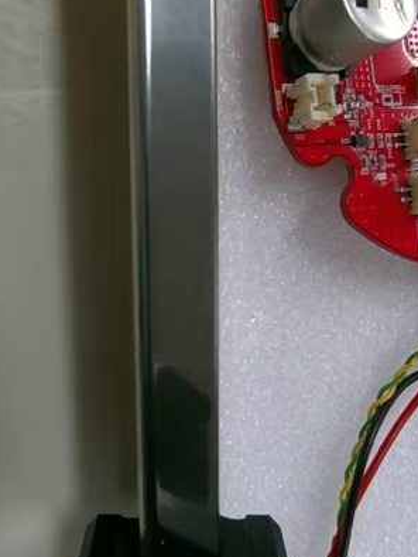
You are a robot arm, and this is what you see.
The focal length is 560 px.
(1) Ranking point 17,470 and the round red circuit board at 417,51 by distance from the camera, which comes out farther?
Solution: The round red circuit board at 417,51
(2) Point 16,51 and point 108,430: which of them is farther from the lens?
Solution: Point 108,430
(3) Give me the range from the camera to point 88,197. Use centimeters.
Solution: Roughly 10.4 cm
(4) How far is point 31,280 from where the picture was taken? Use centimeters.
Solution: Roughly 10.2 cm
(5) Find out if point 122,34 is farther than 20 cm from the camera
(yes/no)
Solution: No
